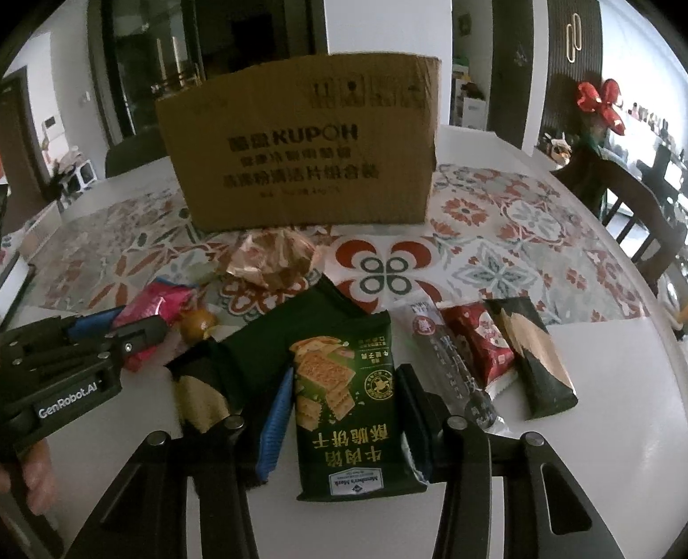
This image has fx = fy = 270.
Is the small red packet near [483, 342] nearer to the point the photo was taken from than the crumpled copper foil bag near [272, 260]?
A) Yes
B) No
A) Yes

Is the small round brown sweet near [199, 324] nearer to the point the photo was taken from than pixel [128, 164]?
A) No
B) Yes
B) Yes

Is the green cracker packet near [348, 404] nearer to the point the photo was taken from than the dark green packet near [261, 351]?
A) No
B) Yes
B) Yes

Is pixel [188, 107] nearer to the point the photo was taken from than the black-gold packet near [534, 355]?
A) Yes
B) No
B) No

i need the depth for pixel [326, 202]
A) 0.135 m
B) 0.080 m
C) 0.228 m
C) 0.228 m

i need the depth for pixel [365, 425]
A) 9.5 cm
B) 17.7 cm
A) 9.5 cm

